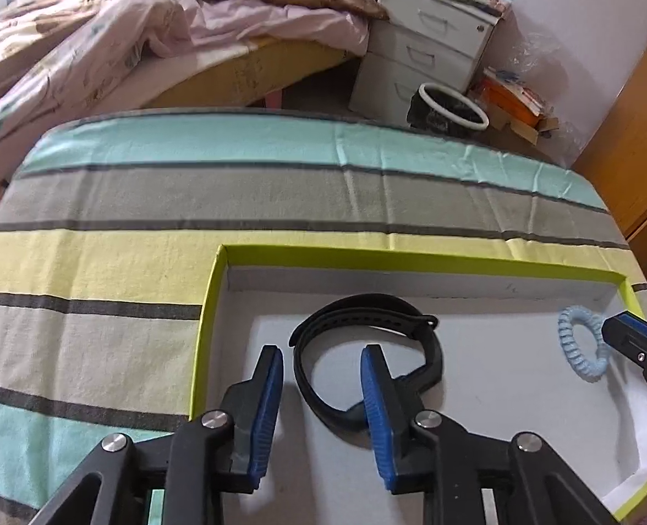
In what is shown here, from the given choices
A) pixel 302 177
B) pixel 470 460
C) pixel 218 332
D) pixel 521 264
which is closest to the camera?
pixel 470 460

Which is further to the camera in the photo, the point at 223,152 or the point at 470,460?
the point at 223,152

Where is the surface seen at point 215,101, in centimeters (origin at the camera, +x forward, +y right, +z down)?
(65.3, -23.6, -35.2)

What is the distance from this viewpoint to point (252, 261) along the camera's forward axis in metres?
0.138

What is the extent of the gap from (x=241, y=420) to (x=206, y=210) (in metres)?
0.130

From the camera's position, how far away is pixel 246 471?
6.5 centimetres

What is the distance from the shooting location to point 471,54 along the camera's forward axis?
858mm

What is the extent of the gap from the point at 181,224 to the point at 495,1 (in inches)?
54.36

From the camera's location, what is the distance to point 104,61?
1.194 feet

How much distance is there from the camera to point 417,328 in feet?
0.469

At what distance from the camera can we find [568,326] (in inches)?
6.72

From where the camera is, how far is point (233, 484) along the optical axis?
2.54 inches

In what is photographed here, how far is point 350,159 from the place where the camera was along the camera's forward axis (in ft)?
0.740

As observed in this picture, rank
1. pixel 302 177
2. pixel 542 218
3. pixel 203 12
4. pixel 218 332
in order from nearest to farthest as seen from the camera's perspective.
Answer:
pixel 218 332 → pixel 302 177 → pixel 542 218 → pixel 203 12

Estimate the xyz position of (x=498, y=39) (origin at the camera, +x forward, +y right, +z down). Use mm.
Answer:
(1040, 724, -933)

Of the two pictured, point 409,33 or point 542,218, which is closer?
point 542,218

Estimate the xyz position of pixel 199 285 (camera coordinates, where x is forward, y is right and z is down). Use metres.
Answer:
(0.153, -0.059, 0.011)

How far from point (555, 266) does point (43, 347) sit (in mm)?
275

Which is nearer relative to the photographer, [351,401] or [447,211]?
[351,401]

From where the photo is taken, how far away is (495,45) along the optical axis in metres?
1.061

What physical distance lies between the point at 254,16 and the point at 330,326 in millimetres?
781

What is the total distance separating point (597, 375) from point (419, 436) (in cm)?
18.2

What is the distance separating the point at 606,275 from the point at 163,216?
29.0 cm
